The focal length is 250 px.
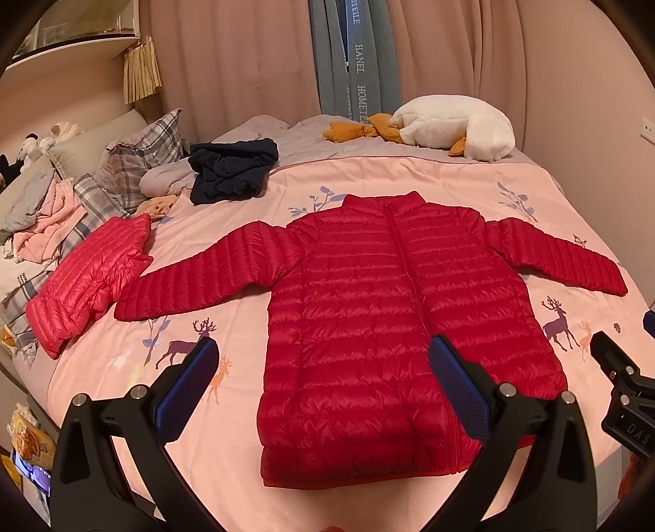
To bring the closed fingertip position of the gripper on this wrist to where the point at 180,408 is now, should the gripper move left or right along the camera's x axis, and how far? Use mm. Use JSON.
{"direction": "left", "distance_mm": 53}

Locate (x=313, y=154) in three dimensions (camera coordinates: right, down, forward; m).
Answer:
(-0.042, -0.405, 0.848)

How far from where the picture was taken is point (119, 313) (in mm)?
413

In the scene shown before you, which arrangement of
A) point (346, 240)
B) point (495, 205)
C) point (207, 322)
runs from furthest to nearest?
point (495, 205) > point (346, 240) > point (207, 322)

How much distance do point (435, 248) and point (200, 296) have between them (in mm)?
447

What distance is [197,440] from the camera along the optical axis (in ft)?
0.79

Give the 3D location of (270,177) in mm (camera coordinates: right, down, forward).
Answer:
(-187, -306, 824)

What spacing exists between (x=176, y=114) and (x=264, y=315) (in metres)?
1.38

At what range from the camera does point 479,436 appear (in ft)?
0.19

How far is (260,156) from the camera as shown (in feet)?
2.61

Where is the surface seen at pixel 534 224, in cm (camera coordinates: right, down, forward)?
(55.9, -11.3, 49.3)

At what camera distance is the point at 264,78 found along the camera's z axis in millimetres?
1188

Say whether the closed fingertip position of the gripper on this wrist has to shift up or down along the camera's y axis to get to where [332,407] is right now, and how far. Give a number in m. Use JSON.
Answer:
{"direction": "down", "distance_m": 0.120}

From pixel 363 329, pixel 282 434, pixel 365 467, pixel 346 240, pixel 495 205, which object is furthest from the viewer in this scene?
pixel 495 205

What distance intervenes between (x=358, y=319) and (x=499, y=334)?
20.7cm

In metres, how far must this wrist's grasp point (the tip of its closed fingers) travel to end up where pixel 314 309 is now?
0.24

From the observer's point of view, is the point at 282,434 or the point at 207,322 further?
the point at 207,322

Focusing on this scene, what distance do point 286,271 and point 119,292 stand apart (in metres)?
0.44

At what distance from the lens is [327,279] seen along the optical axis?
41.6 cm

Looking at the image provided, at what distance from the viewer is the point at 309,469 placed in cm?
19.9

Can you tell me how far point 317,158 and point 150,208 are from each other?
683mm

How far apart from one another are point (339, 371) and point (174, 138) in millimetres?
1396

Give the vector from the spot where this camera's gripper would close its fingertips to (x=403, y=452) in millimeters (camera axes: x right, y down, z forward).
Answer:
(81, 159, 70)

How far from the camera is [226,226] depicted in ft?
2.16

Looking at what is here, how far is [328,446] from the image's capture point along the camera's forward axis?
0.709 feet

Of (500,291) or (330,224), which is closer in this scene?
(500,291)

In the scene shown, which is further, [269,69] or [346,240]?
[269,69]
